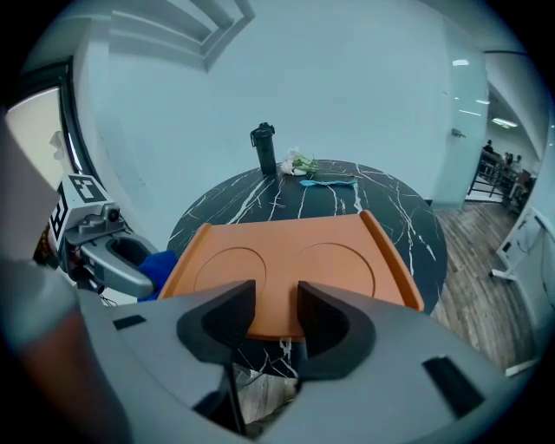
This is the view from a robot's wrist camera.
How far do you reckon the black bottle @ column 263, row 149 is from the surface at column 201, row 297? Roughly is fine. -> 22 inches
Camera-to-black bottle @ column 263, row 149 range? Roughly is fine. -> 20 inches
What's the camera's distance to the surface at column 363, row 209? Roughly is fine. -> 11 inches
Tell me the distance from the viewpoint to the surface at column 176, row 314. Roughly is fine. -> 2 inches
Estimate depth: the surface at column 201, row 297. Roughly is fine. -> 3 inches
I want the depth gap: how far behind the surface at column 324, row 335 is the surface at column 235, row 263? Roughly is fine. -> 3 inches
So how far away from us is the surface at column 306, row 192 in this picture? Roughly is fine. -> 15 inches
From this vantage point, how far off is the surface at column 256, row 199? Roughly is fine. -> 16 inches
